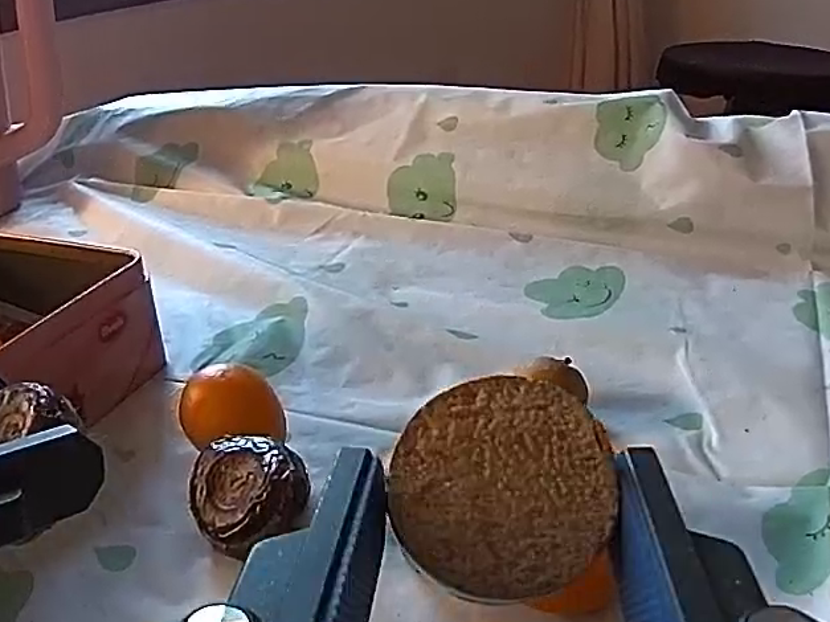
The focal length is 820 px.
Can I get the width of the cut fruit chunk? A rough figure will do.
3 cm
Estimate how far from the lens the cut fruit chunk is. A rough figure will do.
11 cm
